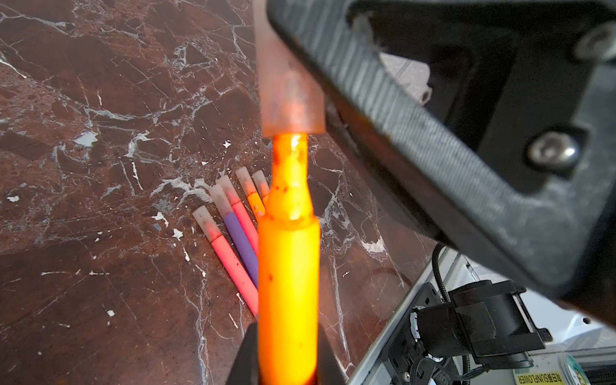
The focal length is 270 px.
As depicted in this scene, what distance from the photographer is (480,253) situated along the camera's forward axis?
6.6cm

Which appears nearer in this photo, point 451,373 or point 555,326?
point 555,326

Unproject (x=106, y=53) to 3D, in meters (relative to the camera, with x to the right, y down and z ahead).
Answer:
(-0.245, -0.157, 0.311)

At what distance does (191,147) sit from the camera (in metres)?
0.330

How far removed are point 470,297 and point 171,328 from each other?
1.110 feet

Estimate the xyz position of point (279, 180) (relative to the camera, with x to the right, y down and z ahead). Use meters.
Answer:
(-0.007, -0.002, 0.061)

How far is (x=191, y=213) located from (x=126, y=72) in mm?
187

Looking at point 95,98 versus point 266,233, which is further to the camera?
point 95,98

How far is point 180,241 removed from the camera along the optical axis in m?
0.270

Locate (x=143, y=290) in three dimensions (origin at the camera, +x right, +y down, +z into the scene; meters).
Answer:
(-0.142, 0.079, 0.230)

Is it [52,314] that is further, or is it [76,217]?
[76,217]

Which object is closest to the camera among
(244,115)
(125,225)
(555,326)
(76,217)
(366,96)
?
(366,96)

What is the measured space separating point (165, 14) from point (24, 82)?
0.242 m

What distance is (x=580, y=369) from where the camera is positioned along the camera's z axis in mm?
536

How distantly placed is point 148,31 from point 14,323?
35.8cm

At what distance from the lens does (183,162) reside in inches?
12.32

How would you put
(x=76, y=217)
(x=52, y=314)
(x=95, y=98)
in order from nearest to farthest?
(x=52, y=314)
(x=76, y=217)
(x=95, y=98)

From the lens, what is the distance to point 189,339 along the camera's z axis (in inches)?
9.31

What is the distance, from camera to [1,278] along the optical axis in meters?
0.177

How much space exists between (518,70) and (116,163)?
31.1cm

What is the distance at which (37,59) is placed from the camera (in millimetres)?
256

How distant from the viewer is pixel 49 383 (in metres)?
0.172

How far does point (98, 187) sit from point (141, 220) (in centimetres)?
4.7
